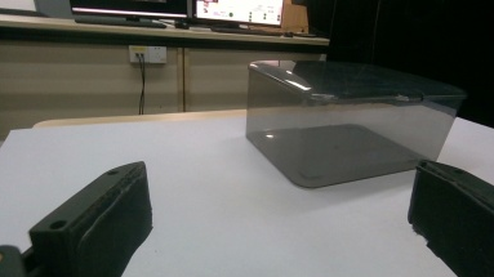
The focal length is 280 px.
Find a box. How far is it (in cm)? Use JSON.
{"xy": [348, 121], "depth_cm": 27.1}
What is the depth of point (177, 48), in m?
1.408
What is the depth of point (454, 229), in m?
0.076
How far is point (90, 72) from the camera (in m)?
1.286
